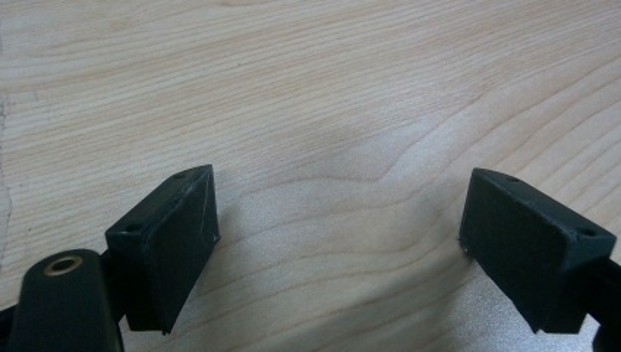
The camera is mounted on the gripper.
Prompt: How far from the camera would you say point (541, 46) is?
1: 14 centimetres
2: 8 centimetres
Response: 1

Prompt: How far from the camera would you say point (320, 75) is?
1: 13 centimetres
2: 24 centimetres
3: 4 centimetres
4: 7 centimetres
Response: 1

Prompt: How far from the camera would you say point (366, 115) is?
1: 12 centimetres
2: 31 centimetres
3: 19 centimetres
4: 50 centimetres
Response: 1

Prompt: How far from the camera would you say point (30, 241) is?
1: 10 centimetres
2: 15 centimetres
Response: 1

